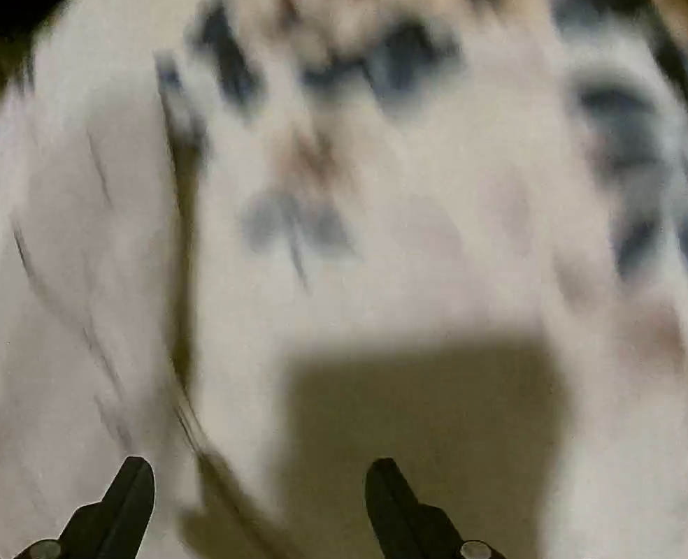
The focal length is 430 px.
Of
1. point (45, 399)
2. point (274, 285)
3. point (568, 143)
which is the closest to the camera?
point (568, 143)

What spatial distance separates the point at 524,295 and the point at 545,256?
0.044ft

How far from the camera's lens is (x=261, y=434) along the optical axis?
0.156m

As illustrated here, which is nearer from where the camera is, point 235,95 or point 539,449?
point 539,449

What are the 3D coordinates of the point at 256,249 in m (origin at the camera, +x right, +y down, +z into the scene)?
(-0.031, -0.011, 0.154)

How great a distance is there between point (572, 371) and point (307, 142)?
11.3cm

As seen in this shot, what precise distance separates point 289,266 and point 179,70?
105mm

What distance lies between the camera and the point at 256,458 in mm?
157

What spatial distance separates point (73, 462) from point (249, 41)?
248mm

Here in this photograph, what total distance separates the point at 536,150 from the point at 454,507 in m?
0.118

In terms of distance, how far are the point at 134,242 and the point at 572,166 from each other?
17.5cm

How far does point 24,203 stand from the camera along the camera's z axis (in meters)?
0.215

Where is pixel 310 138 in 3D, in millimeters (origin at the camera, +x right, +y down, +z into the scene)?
(-10, -50, 145)

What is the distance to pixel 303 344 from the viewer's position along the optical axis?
148mm

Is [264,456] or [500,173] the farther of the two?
[264,456]

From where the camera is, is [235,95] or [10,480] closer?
[235,95]

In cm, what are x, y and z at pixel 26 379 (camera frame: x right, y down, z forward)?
(-20.7, 5.9, 22.0)

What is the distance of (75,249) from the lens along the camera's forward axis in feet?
0.638

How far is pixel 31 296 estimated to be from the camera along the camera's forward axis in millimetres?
213

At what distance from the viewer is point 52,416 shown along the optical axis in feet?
0.691

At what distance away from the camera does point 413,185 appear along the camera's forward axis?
0.133m

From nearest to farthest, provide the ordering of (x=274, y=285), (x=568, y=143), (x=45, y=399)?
(x=568, y=143), (x=274, y=285), (x=45, y=399)

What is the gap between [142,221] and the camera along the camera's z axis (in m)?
0.176
